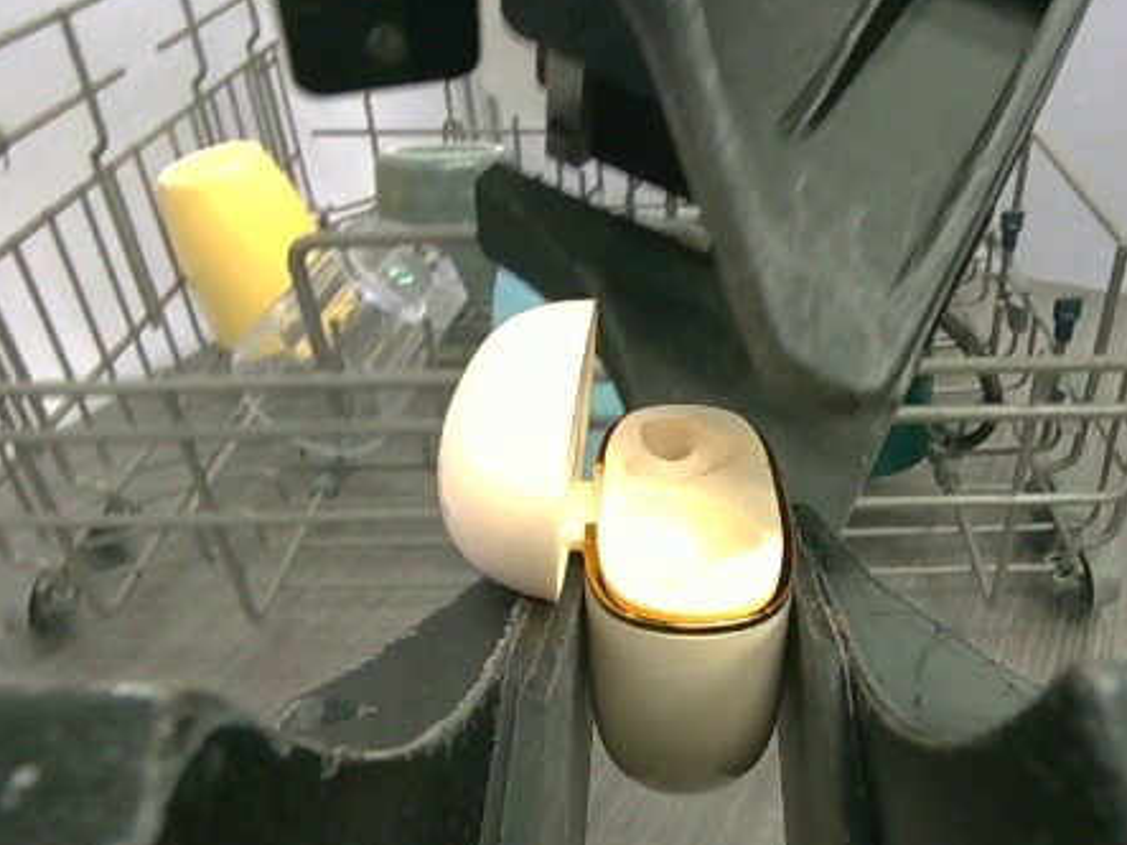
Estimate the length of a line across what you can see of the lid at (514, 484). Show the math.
Actual span ≈ 3.0 cm
Edges: (512, 585), (519, 313)
Span in pixels = sqrt((519 - 512)^2 + (585 - 313)^2) = 272 px
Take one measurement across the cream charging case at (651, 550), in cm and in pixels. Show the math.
Actual span ≈ 5.1 cm
Edges: (493, 334), (774, 718)
Span in pixels = sqrt((774 - 493)^2 + (718 - 334)^2) = 476 px
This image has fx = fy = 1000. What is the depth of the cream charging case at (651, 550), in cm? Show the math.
Depth = focal length * actual span / span in pixels = 1000 * 5.1 / 476 = 10.7 cm
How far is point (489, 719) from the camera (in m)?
0.07
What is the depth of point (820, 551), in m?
0.12
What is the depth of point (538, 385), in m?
0.10
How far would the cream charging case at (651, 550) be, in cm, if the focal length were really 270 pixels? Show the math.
Depth = focal length * actual span / span in pixels = 270 * 5.1 / 476 = 2.9 cm
